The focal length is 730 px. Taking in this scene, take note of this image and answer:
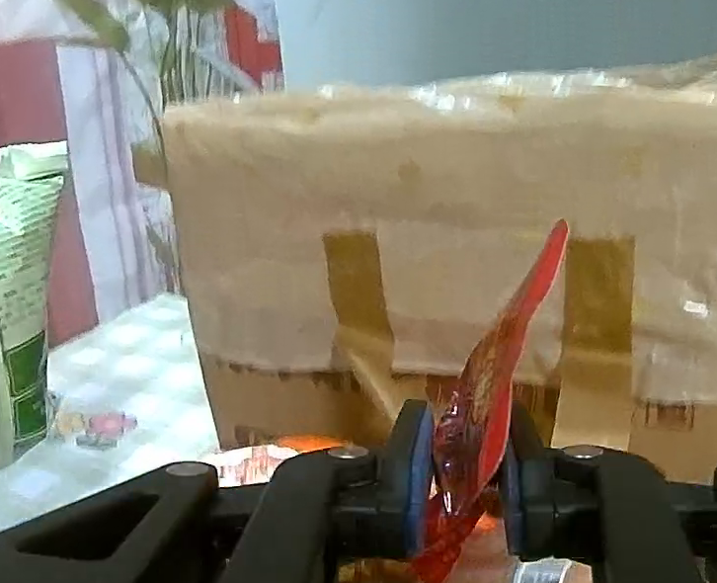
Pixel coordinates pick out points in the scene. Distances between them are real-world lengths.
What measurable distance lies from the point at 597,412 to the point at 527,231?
0.260ft

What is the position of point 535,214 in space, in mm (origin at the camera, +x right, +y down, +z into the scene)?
(68, -30, 279)

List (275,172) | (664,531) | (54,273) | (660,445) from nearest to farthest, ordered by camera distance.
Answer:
(664,531), (660,445), (275,172), (54,273)

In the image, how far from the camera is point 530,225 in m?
0.28

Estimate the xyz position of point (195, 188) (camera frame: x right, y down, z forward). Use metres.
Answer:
(-0.083, -0.051, 0.364)

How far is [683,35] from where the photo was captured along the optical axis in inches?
59.98

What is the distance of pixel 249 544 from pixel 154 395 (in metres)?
0.54

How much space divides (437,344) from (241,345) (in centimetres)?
11.5

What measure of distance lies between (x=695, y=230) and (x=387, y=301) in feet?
0.45

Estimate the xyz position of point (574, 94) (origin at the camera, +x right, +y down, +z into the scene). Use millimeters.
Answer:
(78, -72, 253)

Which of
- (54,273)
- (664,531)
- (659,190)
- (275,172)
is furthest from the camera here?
(54,273)

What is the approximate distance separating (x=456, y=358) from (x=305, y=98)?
0.13m

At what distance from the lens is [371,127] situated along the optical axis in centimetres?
29.4

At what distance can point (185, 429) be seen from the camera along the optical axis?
0.53m

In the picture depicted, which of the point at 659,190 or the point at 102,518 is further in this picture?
the point at 659,190

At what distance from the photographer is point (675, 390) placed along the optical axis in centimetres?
27.5

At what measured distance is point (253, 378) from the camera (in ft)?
1.29

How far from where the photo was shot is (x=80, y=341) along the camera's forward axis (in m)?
0.73

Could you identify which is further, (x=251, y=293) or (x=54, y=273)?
(x=54, y=273)

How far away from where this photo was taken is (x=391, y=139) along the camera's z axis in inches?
11.49

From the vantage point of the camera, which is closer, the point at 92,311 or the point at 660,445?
the point at 660,445

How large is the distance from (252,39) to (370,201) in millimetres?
735

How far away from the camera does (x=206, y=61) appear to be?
0.90 metres
